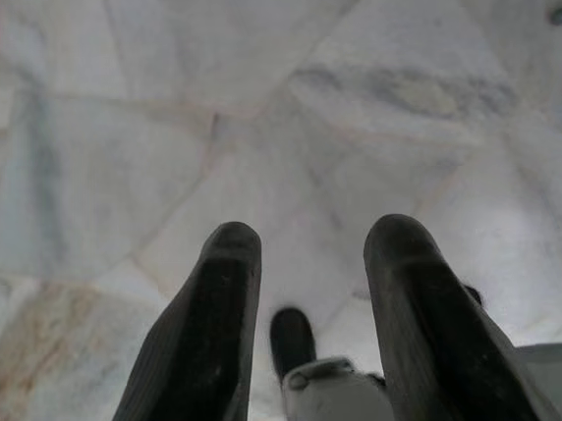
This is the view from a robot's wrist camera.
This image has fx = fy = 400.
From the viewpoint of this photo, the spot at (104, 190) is 0.663 meters away.
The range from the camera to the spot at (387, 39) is 0.676 meters.
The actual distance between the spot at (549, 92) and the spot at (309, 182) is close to 0.441 meters.
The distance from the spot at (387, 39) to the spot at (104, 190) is 0.541 meters.
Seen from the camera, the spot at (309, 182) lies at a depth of 0.661 meters.
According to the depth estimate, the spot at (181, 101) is 0.671 meters from the camera.
